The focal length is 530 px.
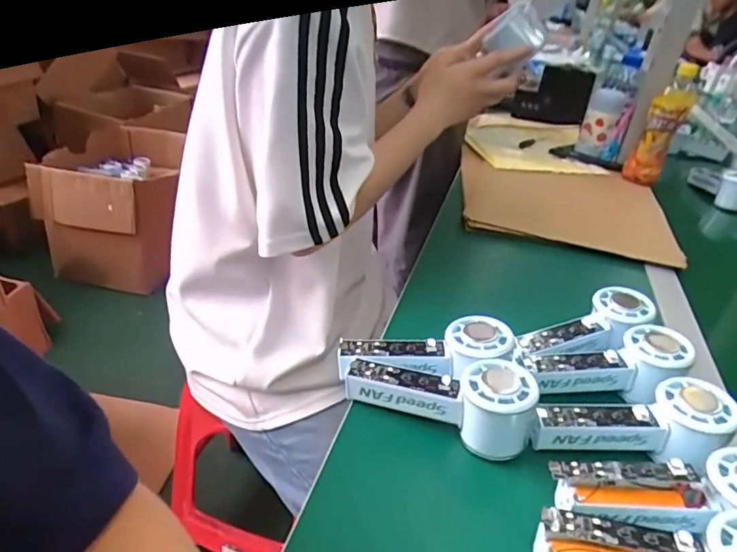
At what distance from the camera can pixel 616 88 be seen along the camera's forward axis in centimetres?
125.1

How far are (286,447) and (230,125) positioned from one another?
421 mm

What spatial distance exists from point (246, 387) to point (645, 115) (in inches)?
37.14

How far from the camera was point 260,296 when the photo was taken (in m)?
0.668

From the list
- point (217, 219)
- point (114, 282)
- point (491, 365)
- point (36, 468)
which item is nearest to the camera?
point (36, 468)

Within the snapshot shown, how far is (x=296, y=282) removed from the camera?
693mm

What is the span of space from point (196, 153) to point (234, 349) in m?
0.250

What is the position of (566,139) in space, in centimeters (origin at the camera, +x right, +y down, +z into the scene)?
(49.1, -34.0, 131.2)

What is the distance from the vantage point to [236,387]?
681 millimetres

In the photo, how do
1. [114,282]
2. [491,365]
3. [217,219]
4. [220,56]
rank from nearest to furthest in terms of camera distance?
[491,365], [220,56], [217,219], [114,282]

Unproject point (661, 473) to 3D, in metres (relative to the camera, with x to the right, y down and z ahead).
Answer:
(0.198, 0.133, 0.358)

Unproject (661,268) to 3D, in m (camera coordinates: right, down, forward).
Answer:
(0.415, -0.010, 0.750)

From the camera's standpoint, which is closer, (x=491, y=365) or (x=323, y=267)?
(x=491, y=365)

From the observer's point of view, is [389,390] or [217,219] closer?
[389,390]

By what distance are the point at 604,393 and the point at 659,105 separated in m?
0.768

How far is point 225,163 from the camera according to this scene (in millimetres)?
568

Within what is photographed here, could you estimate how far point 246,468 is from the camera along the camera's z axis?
4.137 ft

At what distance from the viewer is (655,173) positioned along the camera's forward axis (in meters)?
1.082

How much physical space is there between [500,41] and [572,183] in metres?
0.424

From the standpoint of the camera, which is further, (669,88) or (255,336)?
(669,88)

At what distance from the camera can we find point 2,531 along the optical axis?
0.245 metres

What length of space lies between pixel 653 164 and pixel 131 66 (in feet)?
6.401

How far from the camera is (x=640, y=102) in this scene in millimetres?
1118
